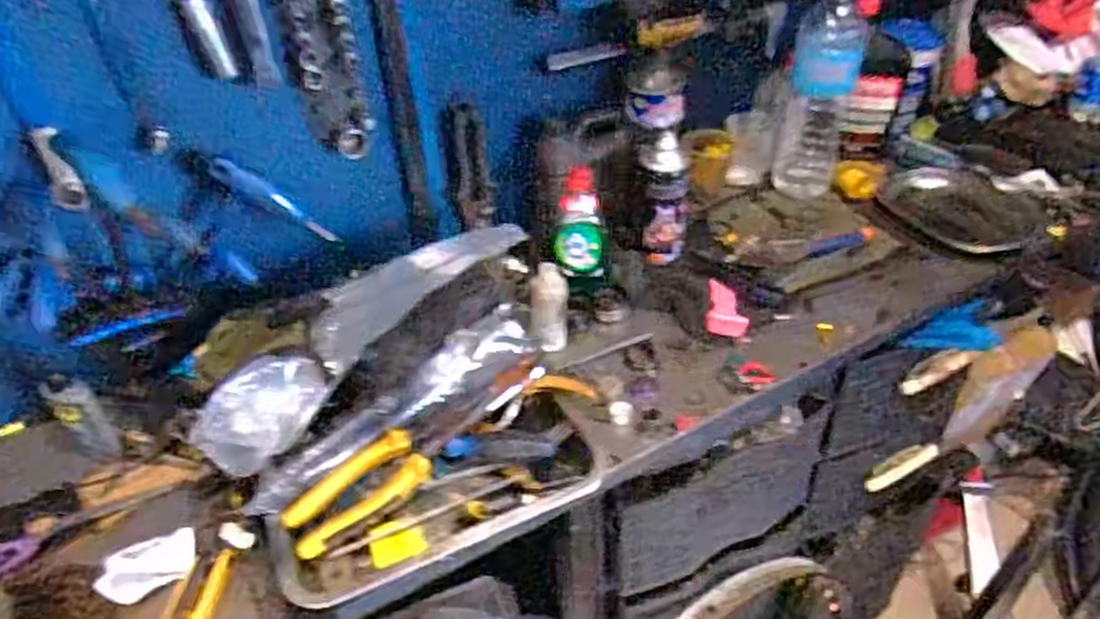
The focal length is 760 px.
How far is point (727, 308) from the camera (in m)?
0.946
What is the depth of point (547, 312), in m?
0.880
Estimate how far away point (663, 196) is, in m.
0.967
